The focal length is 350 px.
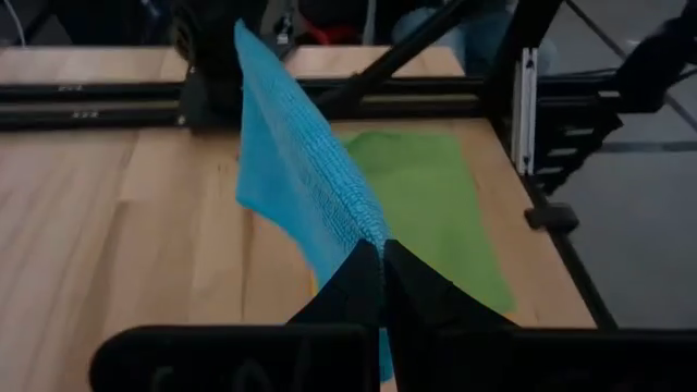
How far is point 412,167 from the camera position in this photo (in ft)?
1.43

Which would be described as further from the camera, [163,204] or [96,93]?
[96,93]

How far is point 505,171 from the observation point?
0.45m

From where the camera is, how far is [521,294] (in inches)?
13.80

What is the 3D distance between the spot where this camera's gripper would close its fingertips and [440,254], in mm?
270

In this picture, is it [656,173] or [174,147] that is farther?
[656,173]

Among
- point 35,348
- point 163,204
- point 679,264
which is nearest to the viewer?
point 35,348

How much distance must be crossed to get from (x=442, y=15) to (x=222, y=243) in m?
0.35

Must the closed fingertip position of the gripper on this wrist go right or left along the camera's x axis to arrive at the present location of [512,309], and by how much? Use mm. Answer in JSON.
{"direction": "right", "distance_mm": 145}

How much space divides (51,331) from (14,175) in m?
0.20

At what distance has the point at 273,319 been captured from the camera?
0.32 m

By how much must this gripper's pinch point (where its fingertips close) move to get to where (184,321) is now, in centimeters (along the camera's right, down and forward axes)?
(-15.7, 8.8, 19.9)

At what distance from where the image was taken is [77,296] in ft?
1.03

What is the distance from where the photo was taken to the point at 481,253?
37.2 cm

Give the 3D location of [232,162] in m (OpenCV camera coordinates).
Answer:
(-0.143, -0.045, 0.423)

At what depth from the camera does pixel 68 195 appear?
0.38 meters

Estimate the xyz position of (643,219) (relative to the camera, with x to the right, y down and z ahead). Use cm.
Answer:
(121.4, 8.1, 145.2)

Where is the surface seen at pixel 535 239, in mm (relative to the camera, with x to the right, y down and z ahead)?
(205, 44, 392)

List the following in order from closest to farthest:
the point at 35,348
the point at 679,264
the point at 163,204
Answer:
the point at 35,348, the point at 163,204, the point at 679,264

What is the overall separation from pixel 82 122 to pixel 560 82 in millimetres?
668

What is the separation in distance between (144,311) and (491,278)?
329mm

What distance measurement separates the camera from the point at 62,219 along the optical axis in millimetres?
359

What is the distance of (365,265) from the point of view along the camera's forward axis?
85 millimetres

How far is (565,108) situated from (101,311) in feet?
2.02

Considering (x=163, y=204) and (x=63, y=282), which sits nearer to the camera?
(x=63, y=282)

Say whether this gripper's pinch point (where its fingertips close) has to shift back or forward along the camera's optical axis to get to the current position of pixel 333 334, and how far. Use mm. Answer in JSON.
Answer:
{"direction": "back", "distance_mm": 75}

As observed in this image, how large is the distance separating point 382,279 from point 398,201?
31.5 cm
